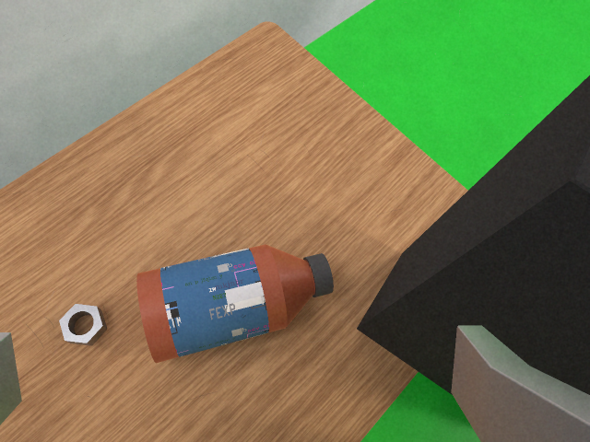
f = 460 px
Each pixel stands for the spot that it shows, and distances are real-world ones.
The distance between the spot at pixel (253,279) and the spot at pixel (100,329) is 117 mm.
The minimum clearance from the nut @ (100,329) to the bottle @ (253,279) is 32 mm.
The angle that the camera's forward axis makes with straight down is 24 deg.
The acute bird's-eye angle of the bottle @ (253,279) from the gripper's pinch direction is 15 deg.
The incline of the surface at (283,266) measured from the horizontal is 36 deg.
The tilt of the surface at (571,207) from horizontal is 90 deg.
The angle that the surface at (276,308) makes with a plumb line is 49 deg.
